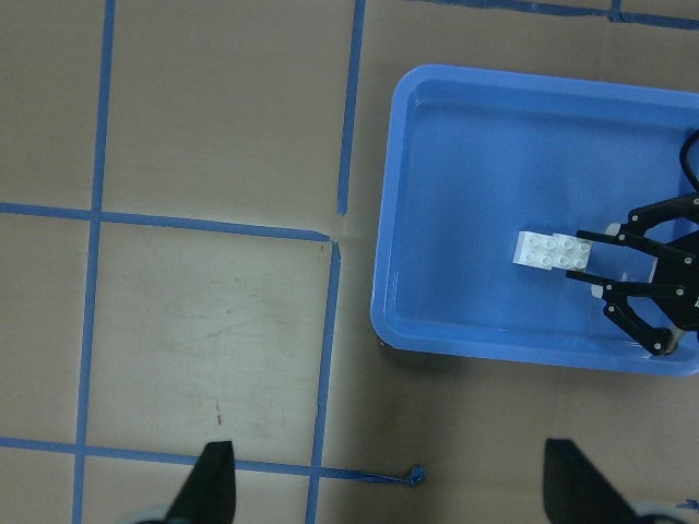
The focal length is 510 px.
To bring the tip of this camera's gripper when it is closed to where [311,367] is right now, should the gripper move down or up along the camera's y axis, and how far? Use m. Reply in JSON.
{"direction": "down", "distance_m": 0.049}

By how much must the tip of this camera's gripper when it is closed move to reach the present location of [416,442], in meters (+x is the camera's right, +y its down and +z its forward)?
(0.052, 0.127, 0.355)

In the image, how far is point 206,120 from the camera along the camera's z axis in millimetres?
496

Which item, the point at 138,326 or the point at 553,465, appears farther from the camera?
the point at 138,326

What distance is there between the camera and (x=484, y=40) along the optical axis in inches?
19.29

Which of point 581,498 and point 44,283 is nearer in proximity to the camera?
point 581,498

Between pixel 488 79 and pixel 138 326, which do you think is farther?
pixel 138 326

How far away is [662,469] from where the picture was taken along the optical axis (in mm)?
518

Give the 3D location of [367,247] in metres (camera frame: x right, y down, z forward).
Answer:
(0.013, -0.014, 0.503)

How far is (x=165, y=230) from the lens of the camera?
0.503 metres

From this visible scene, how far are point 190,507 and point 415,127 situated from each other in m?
0.435

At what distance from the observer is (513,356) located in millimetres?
479

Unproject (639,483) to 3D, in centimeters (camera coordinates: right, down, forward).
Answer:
(29.4, 22.9, 51.9)

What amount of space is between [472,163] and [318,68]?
17.7 centimetres

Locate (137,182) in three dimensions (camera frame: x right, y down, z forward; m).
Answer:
(-0.215, -0.078, 0.500)

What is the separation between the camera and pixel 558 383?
0.512 m

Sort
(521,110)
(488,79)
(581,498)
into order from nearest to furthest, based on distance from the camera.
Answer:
(581,498)
(488,79)
(521,110)

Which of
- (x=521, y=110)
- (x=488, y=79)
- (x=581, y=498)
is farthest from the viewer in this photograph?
(x=521, y=110)

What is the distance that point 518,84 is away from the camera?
462 millimetres

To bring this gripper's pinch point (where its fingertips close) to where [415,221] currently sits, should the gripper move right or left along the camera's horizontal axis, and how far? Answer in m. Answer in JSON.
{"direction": "right", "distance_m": 0.049}

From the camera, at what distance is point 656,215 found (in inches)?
16.53

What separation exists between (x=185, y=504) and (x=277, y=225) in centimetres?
40.3

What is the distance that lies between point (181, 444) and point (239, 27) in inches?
16.57

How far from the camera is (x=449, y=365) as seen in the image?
0.511m

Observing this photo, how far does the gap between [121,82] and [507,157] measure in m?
0.385

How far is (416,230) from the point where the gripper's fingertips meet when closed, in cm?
35.4

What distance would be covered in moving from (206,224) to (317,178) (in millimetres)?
119
